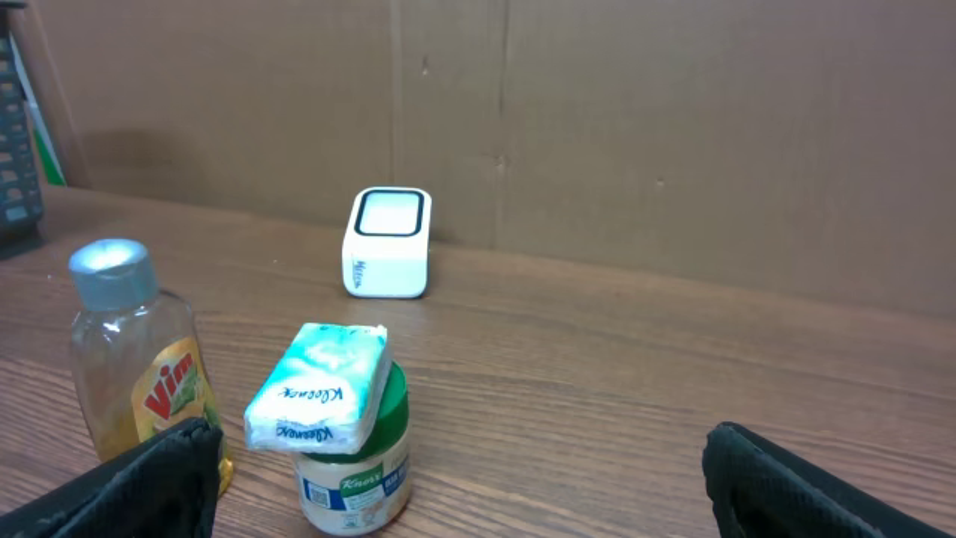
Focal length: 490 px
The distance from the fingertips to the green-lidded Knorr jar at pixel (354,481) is 18.3 centimeters.
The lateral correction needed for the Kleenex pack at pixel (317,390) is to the left.
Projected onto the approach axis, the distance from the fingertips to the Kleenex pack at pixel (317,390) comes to 10.3 centimeters.
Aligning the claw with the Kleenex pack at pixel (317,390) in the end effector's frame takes 7.1 centimeters left and 7.1 centimeters down.
